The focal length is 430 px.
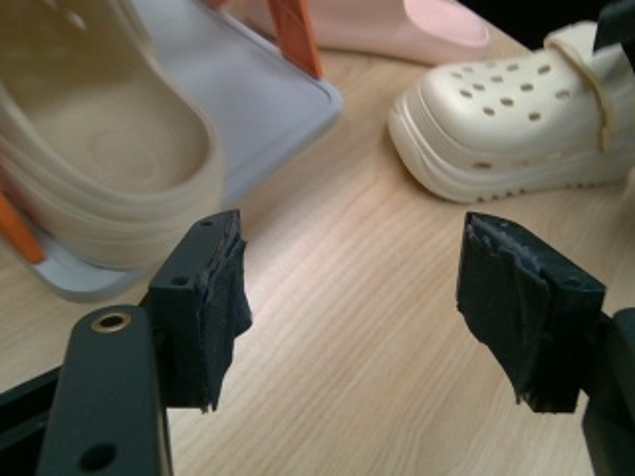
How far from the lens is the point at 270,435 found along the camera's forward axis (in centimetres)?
19.7

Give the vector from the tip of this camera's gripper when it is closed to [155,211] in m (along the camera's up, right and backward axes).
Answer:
(0.019, -0.076, -0.067)

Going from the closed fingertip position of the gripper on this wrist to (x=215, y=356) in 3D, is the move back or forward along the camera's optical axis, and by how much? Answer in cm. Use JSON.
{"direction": "back", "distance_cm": 3.2}

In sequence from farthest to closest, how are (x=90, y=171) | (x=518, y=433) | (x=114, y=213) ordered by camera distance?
(x=518, y=433)
(x=90, y=171)
(x=114, y=213)

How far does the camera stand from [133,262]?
200mm

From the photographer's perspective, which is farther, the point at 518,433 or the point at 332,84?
the point at 332,84

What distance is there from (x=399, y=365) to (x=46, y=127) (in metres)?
0.22

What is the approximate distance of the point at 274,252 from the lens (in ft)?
0.83

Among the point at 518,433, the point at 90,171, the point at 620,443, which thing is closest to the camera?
the point at 620,443

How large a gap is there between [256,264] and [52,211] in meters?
0.10

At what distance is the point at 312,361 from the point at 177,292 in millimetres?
161

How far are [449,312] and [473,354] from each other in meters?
0.03

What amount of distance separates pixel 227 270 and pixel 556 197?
0.35m

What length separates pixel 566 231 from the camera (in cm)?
33.9

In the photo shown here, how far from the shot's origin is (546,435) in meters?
0.24

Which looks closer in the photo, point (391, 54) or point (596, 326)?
point (596, 326)

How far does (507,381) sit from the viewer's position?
0.25 meters

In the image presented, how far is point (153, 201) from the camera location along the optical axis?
17.8 centimetres

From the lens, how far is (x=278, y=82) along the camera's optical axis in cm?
32.6

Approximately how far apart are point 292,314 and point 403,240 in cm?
9.6

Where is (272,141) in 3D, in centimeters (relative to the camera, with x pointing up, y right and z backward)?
(6.5, -3.0, -28.9)

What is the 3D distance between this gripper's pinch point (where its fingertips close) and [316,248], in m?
0.15

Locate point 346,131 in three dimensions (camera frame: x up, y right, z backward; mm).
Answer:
(82, 22, -333)

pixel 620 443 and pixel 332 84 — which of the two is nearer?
pixel 620 443

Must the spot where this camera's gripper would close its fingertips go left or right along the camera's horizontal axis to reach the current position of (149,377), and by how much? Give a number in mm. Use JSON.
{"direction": "left", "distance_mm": 30}

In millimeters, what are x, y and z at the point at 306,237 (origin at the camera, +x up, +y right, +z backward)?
(1, -7, -265)

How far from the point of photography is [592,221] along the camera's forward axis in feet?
1.17
